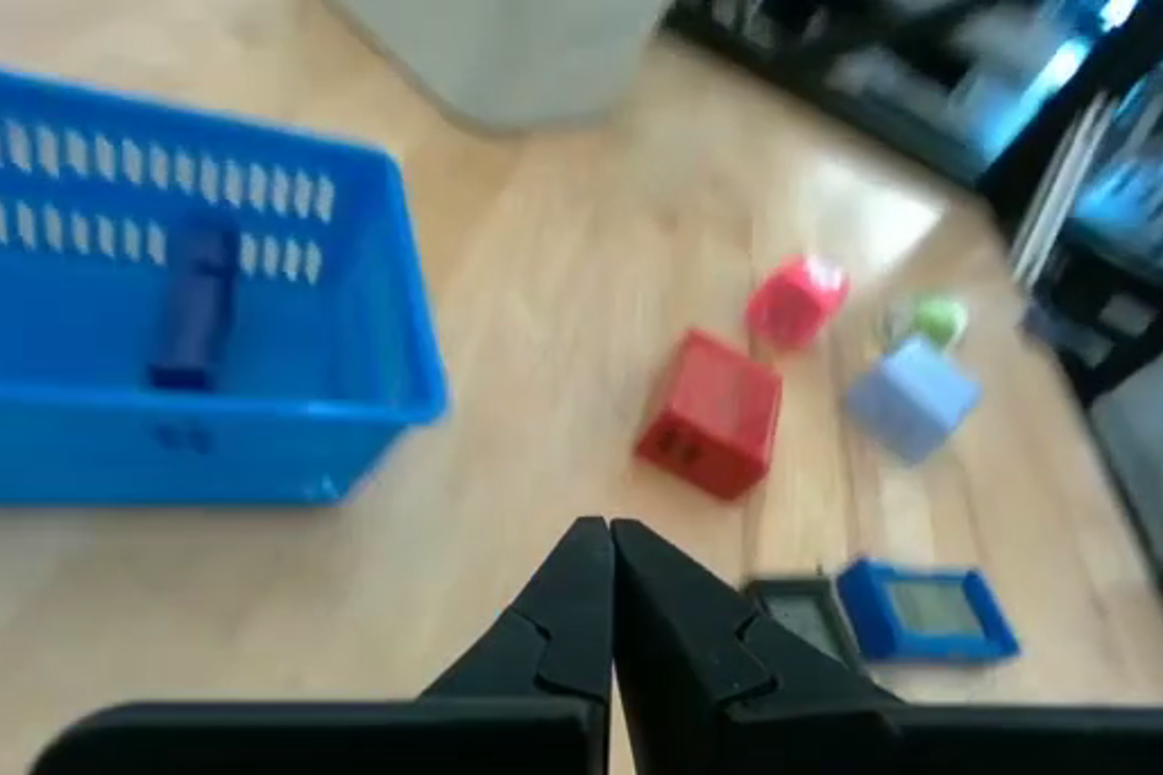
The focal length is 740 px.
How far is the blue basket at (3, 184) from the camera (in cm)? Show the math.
True span ≈ 11.5 cm
Opposite edges: (123, 504), (126, 98)
Apparent span = sqrt((126 - 123)^2 + (504 - 98)^2) = 406 px
Depth = focal length * true span / apparent span = 740 * 11.5 / 406 = 21.0 cm
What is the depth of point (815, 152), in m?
0.575
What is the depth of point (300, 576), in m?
0.201
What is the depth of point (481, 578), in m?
0.223
